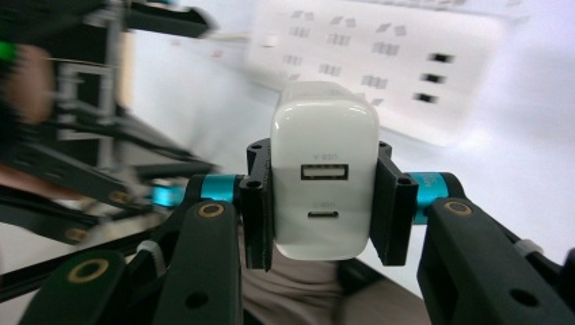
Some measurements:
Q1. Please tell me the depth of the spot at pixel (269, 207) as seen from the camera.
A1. roughly 8.7 cm

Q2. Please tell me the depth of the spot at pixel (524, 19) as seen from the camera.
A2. roughly 19.5 cm

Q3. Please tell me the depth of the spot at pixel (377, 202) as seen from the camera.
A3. roughly 9.4 cm

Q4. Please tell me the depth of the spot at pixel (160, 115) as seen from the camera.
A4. roughly 46.9 cm

